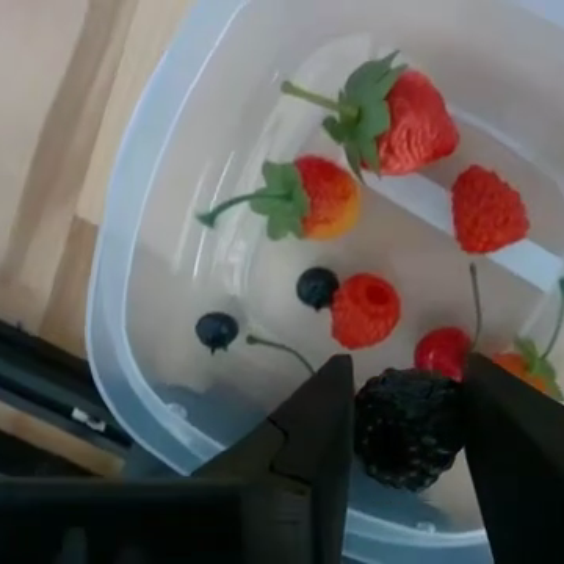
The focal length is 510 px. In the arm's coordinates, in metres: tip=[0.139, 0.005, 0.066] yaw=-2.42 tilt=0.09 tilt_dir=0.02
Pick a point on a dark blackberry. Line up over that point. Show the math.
Dark blackberry: pixel (406, 426)
Where the gripper would land: (390, 283)
Error right in the picture ≈ 0.003 m
Error up in the picture ≈ 0.002 m
Picture right, in the arm's axes = (cos(yaw), sin(yaw)) = (cos(-2.42), sin(-2.42)) = (-0.751, -0.661)
Picture up, in the arm's axes = (-sin(yaw), cos(yaw)) = (0.661, -0.751)
Move = error right × picture right + error up × picture up = 0.003 × (-0.751, -0.661) + 0.002 × (0.661, -0.751) = (-0.001, -0.003) m
Goal = tip + move = (0.139, 0.005) + (-0.001, -0.003) = (0.138, 0.002) m
Length of the move = √((-0.001)² + (-0.003)²) = 0.003 m
Lined up to begin with (within 0.02 m)? 0.003 < 0.02, so yes
